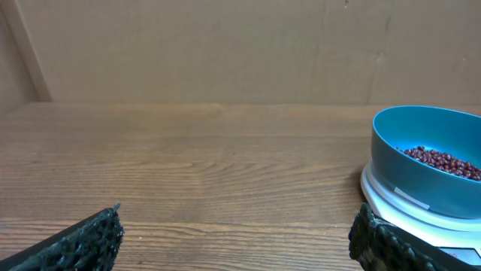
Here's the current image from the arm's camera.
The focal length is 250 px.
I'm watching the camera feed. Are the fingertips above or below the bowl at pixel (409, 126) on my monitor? The fingertips appear below the bowl at pixel (409, 126) in the image.
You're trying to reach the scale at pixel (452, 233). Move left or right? My answer: right.
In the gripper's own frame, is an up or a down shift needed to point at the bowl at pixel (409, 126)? It's down.
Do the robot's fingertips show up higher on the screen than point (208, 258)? Yes.
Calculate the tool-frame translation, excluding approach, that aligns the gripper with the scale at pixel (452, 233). Shift 22.3 centimeters right and 13.2 centimeters down.
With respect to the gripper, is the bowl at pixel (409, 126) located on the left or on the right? right
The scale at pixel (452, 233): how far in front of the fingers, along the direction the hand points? About 11.3 centimeters, forward only.
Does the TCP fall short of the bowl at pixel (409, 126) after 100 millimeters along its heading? yes
